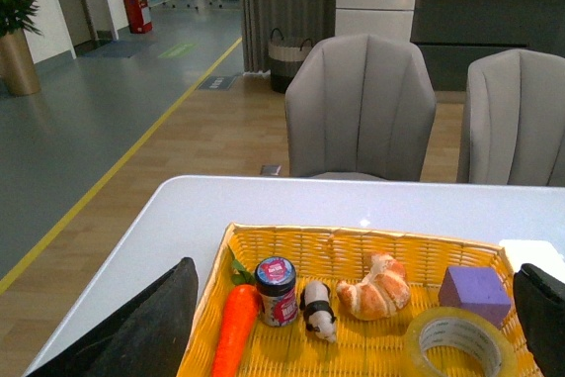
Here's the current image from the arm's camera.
To list the croissant after the purple foam block located at [472, 289] when naming things across the image from one edge to the other, which edge, left or right, do you begin at?
Answer:
right
Would turning the camera to the right make the croissant drift toward the edge of the frame?
Answer:
no
From which side of the photo should a sideways-moving cover start so that the panda figurine stays visible longer than the purple foam block located at [472, 289], right or left?
Answer:
right
